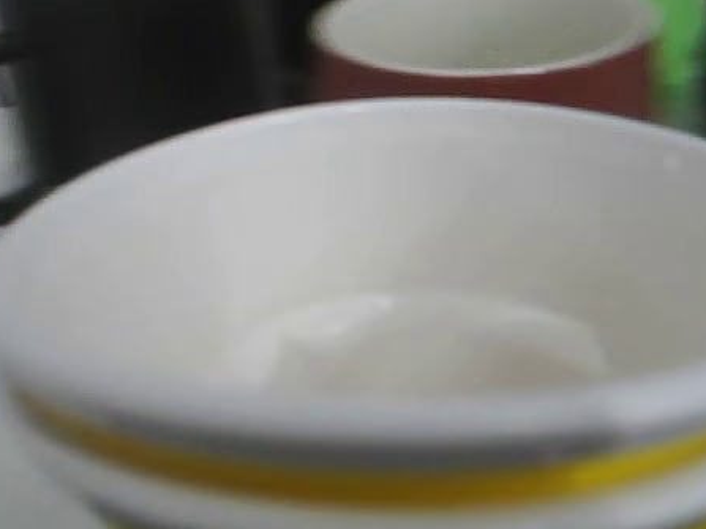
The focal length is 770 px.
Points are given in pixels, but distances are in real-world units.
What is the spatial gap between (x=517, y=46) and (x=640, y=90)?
0.175 ft

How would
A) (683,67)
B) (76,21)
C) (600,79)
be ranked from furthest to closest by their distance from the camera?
(683,67)
(76,21)
(600,79)

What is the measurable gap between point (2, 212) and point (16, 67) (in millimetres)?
44

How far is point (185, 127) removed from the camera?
0.241 meters

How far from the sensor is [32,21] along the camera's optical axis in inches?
8.78

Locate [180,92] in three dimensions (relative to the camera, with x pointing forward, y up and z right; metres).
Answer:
(0.236, 0.051, -0.051)

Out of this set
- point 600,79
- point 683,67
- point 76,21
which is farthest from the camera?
point 683,67

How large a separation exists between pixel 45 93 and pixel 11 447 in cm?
10.3

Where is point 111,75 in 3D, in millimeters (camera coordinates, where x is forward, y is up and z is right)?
(228, 54, -69)

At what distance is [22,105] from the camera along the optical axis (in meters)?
0.237

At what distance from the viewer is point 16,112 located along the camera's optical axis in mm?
241

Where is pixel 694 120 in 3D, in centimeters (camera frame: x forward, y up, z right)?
(29.4, 5.6, 13.3)

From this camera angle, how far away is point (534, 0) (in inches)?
7.85

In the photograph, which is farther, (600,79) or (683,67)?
(683,67)

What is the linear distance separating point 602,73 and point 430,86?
0.034 meters

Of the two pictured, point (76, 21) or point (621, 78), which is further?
point (76, 21)

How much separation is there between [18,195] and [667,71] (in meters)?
0.255

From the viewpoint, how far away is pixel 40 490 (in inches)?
6.85

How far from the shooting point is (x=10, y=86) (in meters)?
0.236

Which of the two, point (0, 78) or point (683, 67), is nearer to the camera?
point (0, 78)

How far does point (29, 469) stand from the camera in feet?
0.590

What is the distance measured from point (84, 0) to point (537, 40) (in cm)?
12.4

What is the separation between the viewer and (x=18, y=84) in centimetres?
23.3
